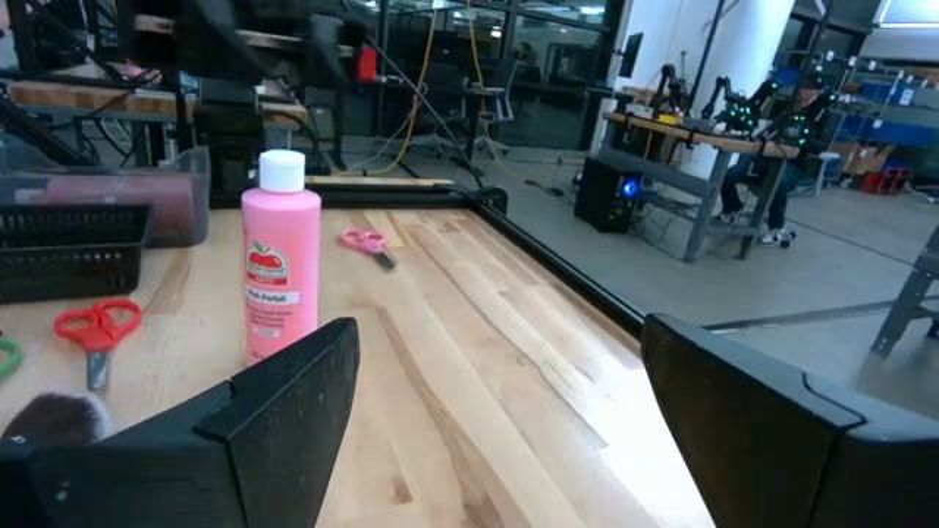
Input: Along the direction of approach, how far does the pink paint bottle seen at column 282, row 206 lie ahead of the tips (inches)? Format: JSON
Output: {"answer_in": 7.5}
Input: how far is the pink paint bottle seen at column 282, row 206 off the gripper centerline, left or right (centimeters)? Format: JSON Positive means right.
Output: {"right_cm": -12.6}
